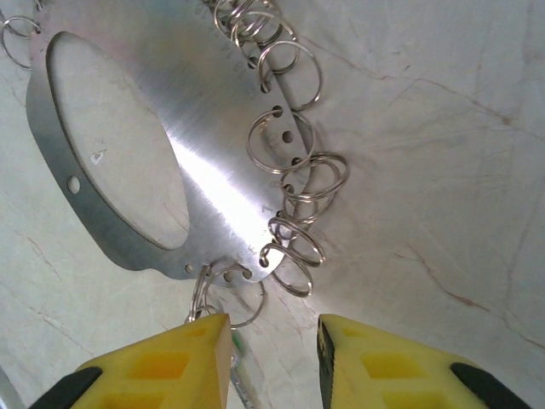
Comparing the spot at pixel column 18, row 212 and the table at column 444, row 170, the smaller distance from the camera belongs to the table at column 444, row 170.
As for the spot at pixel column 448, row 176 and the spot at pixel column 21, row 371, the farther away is the spot at pixel column 21, row 371.
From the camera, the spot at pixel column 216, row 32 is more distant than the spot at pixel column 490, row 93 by 3.1 centimeters.
